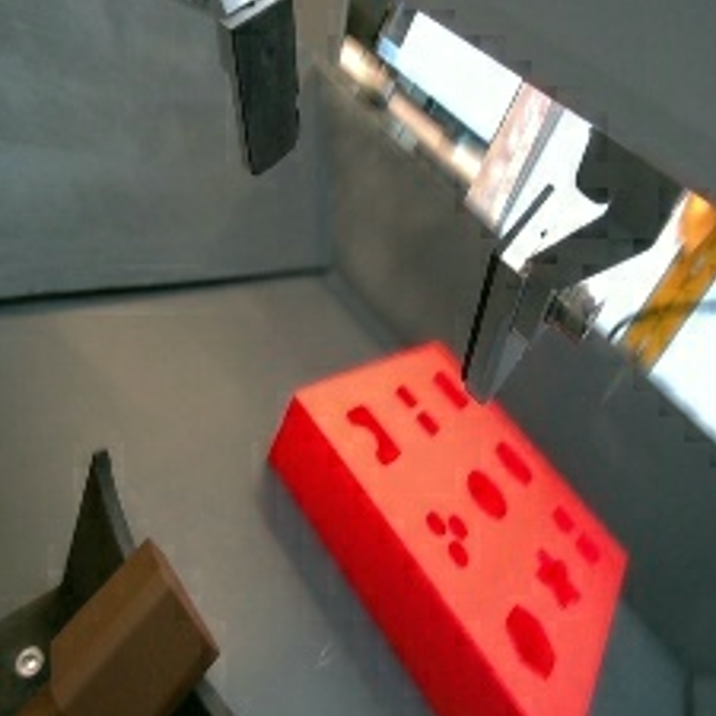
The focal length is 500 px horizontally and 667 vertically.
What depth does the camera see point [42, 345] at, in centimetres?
32.2 cm

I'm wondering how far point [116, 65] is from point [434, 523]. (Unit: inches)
14.7 in

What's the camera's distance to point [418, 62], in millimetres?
1699 mm

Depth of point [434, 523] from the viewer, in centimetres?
34.7 cm

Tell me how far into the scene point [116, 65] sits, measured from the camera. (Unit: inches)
15.7 in

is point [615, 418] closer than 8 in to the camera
Nope

